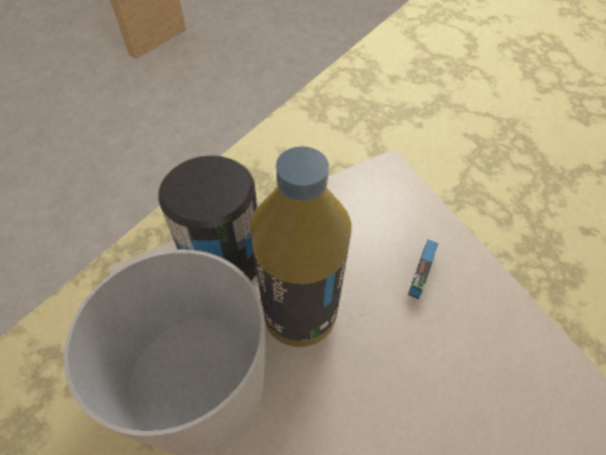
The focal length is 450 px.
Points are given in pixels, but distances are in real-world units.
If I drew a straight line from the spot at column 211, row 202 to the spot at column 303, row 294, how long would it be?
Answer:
4 inches
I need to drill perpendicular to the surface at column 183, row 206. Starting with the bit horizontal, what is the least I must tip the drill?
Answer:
90 deg
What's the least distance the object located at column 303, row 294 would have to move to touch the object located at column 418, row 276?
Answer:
3 inches
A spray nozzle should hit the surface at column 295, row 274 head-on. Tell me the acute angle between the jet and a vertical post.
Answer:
89 deg
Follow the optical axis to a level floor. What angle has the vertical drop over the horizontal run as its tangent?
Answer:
55 deg
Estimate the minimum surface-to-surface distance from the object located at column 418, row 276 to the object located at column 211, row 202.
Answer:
6 inches
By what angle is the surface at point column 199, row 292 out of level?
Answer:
86 deg
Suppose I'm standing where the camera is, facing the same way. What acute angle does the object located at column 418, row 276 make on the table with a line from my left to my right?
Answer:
65 deg
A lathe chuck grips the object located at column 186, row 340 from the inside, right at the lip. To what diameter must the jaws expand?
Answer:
5 inches
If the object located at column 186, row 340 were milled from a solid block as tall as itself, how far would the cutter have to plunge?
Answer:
4 inches
